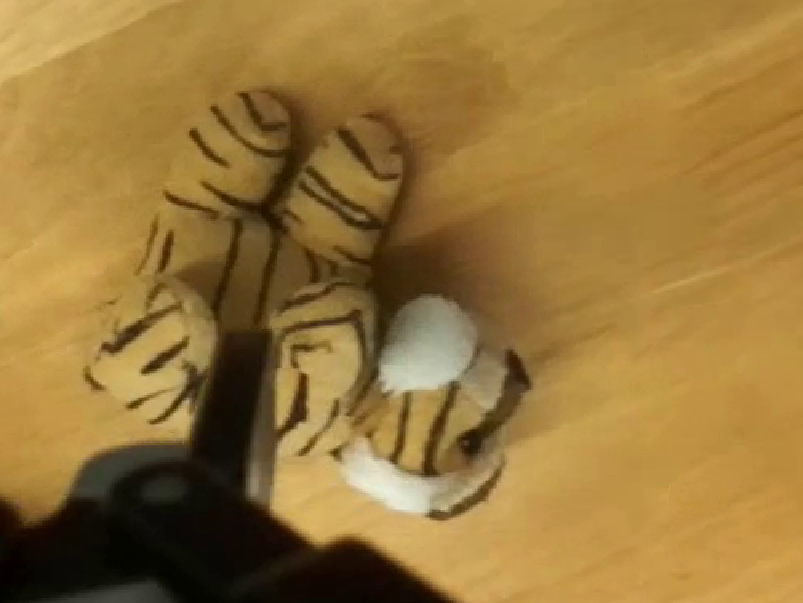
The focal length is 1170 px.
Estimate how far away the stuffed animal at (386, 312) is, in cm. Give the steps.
Physical span ≈ 11.2 cm
Edges: (150, 231), (517, 358)
Span in pixels = √((517 - 150)² + (358 - 231)²) = 388 px
Depth = focal length × physical span / span in pixels = 1170 × 11.2 / 388 = 33.8 cm
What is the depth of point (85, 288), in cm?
36.4
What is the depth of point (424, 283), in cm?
37.4
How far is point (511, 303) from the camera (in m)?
0.38
